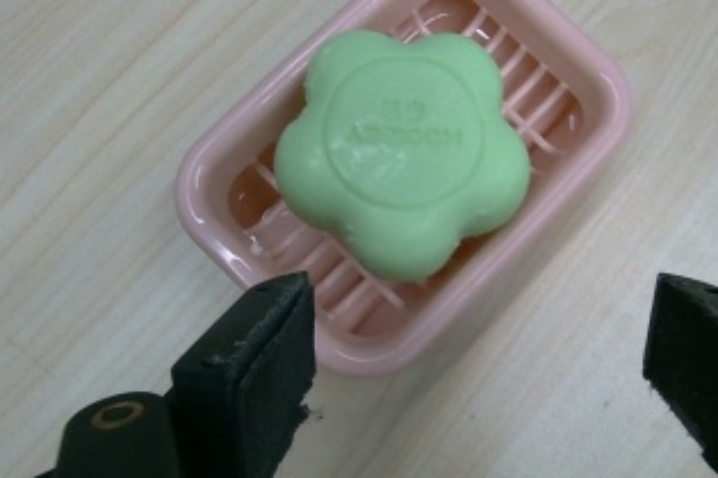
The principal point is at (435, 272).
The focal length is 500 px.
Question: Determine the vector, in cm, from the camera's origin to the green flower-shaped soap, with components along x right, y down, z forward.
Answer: (-0.8, -2.7, 11.8)

